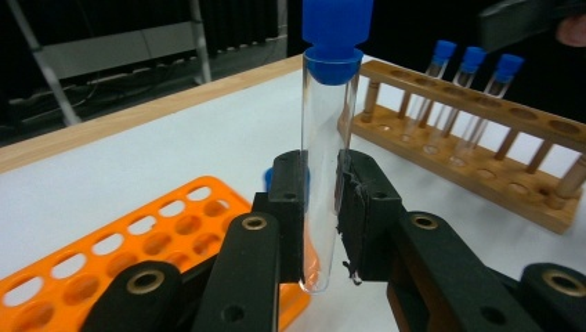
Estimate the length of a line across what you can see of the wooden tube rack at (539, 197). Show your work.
Actual span ≈ 8.9 cm
Edges: (455, 182), (482, 95)
Apparent span = sqrt((482 - 455)^2 + (182 - 95)^2) = 91 px
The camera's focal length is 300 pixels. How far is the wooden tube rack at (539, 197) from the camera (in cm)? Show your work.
Distance from the camera = focal length * actual span / apparent span = 300 * 8.9 / 91 = 29.3 cm
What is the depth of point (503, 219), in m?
0.28
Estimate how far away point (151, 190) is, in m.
0.30
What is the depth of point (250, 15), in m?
2.36
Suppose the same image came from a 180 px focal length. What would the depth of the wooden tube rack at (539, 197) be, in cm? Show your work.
Distance from the camera = focal length * actual span / apparent span = 180 * 8.9 / 91 = 17.6 cm
